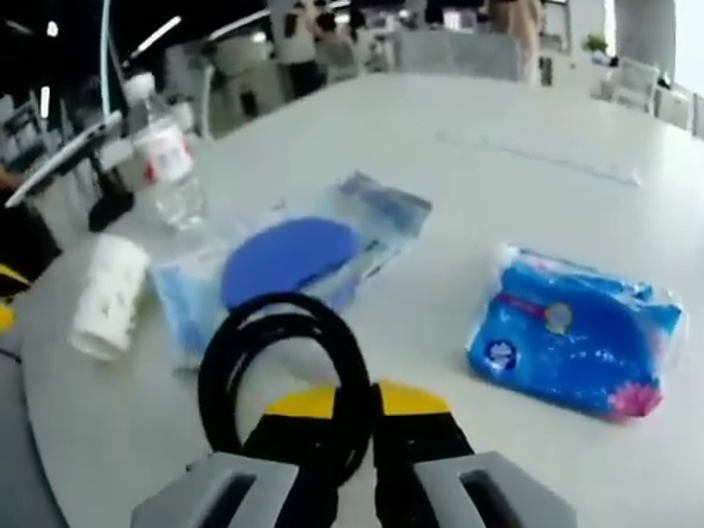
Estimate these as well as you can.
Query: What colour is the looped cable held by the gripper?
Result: The looped cable is black.
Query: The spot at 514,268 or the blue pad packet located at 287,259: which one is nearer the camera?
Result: spot at 514,268
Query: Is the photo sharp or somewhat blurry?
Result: The photo is somewhat blurry.
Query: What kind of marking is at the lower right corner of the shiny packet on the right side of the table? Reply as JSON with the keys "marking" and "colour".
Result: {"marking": "flower", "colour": "pink"}
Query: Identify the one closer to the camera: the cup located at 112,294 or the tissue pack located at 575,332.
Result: tissue pack
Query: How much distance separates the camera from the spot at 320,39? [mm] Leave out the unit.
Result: 2428
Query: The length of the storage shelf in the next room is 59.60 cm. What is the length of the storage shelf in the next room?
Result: 59.60 cm
